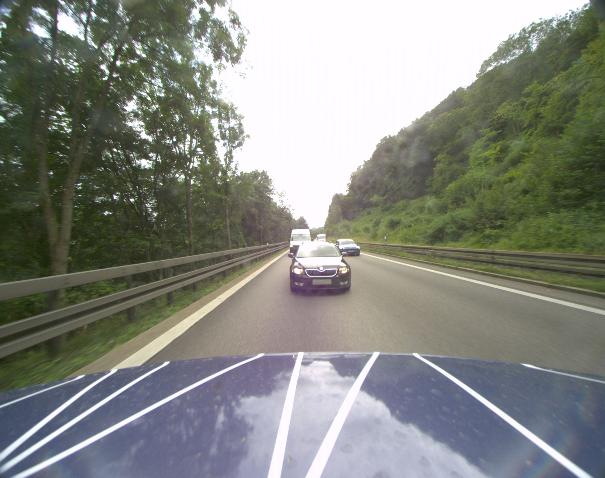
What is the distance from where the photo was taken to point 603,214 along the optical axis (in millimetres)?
8312

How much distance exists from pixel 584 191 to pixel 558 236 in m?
2.43

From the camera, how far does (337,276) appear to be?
285 inches

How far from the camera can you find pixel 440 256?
11655mm

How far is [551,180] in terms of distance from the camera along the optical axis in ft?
34.3

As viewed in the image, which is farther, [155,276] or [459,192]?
[459,192]

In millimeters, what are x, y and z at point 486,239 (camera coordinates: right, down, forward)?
(11102, 18, 13615)

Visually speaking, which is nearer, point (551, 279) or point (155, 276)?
point (155, 276)

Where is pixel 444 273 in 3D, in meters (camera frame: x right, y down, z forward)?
(6.03, 1.46, 9.56)

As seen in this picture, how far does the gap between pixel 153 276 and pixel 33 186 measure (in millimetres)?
7097

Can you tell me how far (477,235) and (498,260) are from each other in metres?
7.33

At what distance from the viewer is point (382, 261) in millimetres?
14348

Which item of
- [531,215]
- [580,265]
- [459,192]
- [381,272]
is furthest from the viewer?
[459,192]

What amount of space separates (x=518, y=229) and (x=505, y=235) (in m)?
0.56

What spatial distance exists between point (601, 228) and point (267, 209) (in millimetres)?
34488

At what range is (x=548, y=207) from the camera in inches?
425

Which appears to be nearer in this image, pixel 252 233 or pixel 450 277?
pixel 450 277

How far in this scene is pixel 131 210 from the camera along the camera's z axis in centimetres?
1550

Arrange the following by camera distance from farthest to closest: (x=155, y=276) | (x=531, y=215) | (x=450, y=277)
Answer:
(x=531, y=215)
(x=450, y=277)
(x=155, y=276)

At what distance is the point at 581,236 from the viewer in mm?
8043

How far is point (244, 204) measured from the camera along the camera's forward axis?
25.9m

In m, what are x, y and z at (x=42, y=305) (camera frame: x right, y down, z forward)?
(-3.28, 0.83, 2.78)

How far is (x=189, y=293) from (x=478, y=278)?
397 inches
